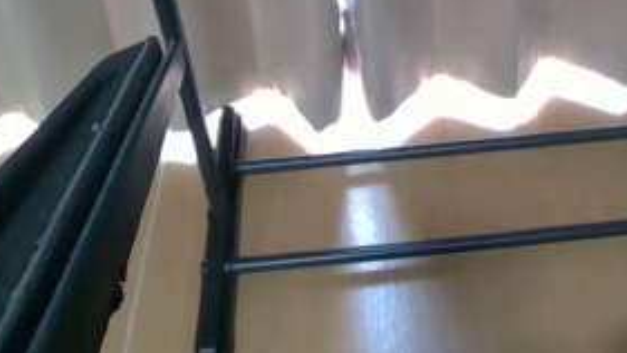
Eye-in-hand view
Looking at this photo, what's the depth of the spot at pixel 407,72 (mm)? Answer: approx. 1041 mm
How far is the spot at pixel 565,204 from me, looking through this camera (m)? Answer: approx. 0.958 m
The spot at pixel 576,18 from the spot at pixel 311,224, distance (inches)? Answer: approx. 18.4 in
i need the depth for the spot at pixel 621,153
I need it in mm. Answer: approx. 996 mm
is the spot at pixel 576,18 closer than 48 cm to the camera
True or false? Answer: false
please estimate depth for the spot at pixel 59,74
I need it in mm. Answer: approx. 1036 mm
